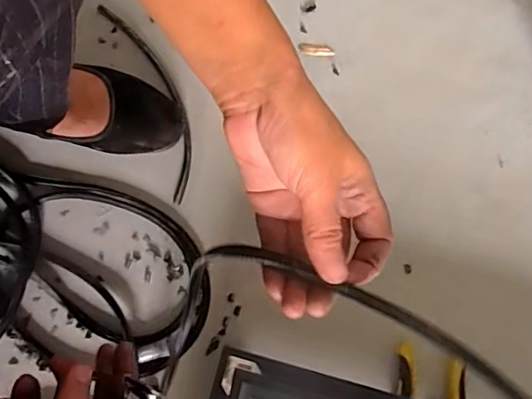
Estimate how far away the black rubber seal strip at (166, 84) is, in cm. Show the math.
Endpoints: (100, 4), (179, 206)
Real size ≈ 25.7 cm
Size in pixels = √((179 − 100)² + (206 − 4)²) = 217 px
Focal length ≈ 520 px
Depth = focal length × real size / size in pixels = 520 × 25.7 / 217 = 61.6 cm
